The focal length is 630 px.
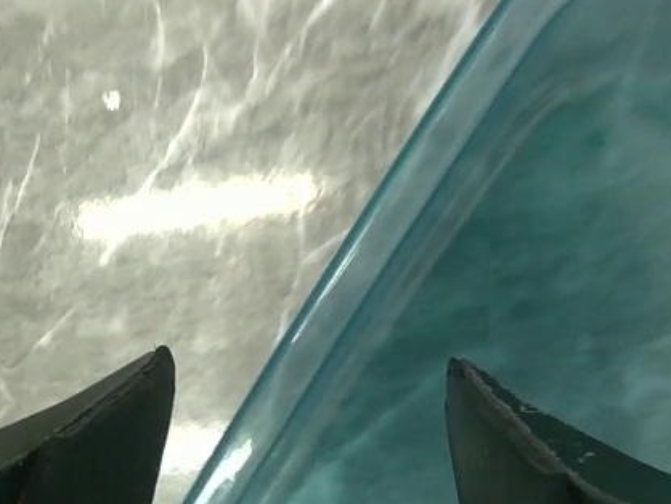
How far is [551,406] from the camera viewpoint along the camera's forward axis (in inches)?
10.05

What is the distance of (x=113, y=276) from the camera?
259 mm

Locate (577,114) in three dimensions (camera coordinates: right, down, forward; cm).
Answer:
(9.5, -5.4, 25.1)

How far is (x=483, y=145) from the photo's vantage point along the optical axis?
0.827 feet

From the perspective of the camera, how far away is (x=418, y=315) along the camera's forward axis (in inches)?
10.07

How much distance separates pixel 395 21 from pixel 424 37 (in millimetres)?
13

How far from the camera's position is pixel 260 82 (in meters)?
0.254

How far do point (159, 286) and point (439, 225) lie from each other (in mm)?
117

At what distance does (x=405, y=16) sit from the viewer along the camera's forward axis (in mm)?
251

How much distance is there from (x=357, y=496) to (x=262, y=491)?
0.040m

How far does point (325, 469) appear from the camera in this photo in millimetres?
259

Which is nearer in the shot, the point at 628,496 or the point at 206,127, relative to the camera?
the point at 628,496

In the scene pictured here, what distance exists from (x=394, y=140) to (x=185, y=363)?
0.125m

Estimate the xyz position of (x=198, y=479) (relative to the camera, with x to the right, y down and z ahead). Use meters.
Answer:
(-0.059, 0.097, 0.261)

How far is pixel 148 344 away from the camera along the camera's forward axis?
26.0 cm

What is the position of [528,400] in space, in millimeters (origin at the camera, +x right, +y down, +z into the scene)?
(80, 61, 256)

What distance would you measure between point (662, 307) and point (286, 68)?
179mm

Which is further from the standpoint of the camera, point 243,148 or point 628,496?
point 243,148

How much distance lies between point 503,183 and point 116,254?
160mm

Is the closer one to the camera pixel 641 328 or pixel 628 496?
pixel 628 496

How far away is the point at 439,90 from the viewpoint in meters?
0.252
